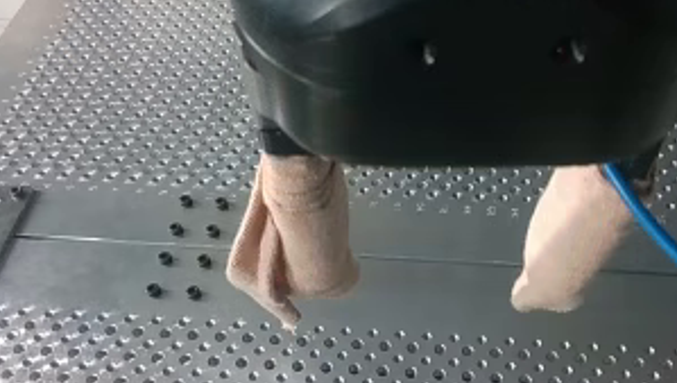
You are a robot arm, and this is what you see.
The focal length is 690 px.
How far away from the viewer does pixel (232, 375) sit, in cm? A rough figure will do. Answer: 49 centimetres
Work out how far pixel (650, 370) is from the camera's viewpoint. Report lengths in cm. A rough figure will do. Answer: 47 centimetres
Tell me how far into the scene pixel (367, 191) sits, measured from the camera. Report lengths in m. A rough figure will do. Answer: 0.60 metres
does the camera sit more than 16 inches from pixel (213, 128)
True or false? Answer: true
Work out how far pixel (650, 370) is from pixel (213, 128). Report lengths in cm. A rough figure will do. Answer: 44 centimetres
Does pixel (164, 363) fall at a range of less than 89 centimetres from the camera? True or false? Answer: true
